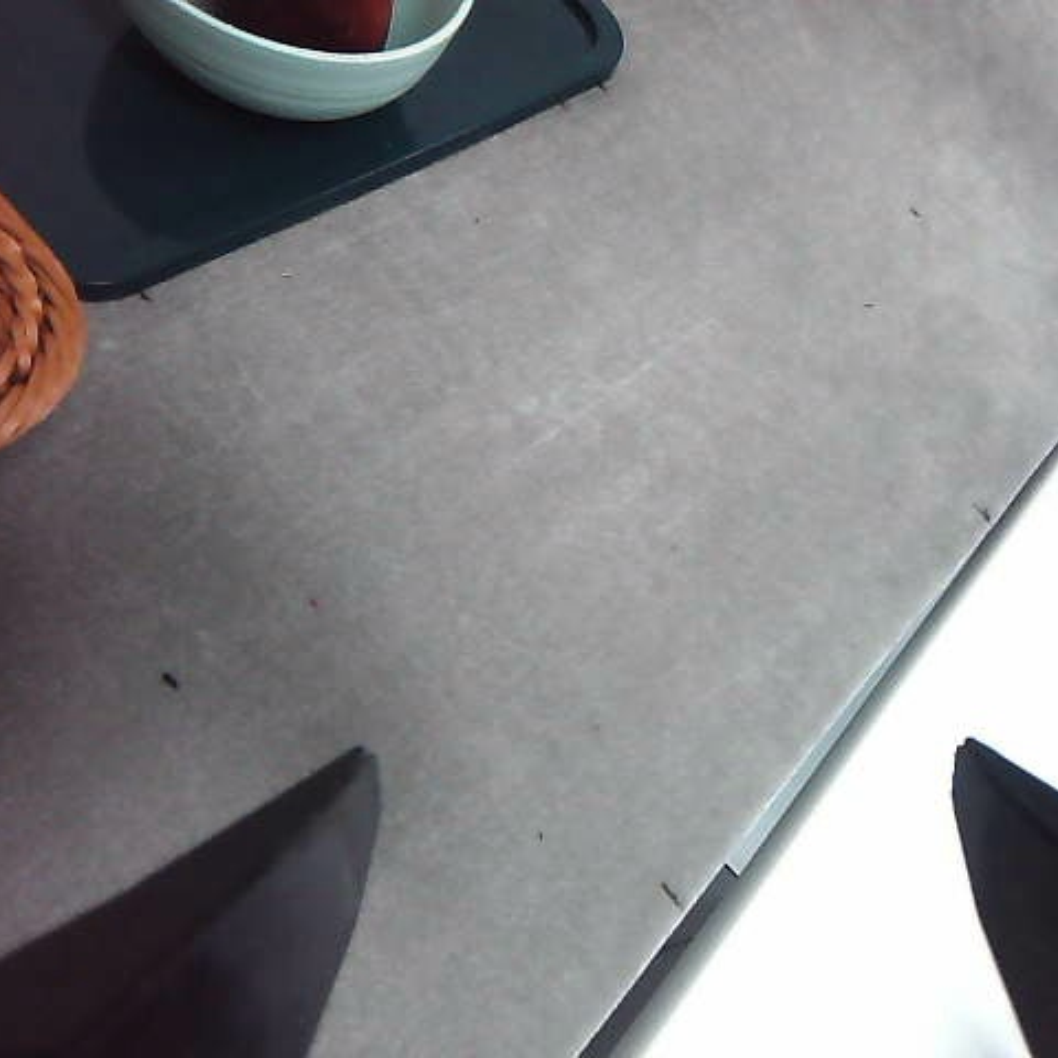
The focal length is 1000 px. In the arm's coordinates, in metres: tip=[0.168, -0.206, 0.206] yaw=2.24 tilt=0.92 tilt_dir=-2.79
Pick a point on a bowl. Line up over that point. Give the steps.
Bowl: pixel (300, 89)
Spot straight below the gripper: (415, 941)
Error right in the picture ≈ -0.073 m
Error up in the picture ≈ 0.241 m
Picture right, in the arm's axes = (cos(yaw), sin(yaw)) = (cos(2.24), sin(2.24)) = (-0.620, 0.784)
Picture up, in the arm's axes = (-sin(yaw), cos(yaw)) = (-0.784, -0.620)
Move = error right × picture right + error up × picture up = -0.073 × (-0.620, 0.784) + 0.241 × (-0.784, -0.620) = (-0.144, -0.207) m
Target = tip + move = (0.168, -0.206) + (-0.144, -0.207) = (0.024, -0.413) m
Length of the move = √((-0.144)² + (-0.207)²) = 0.252 m
Lined up to begin with (within 0.02 m)? 0.252 ≥ 0.02, so no
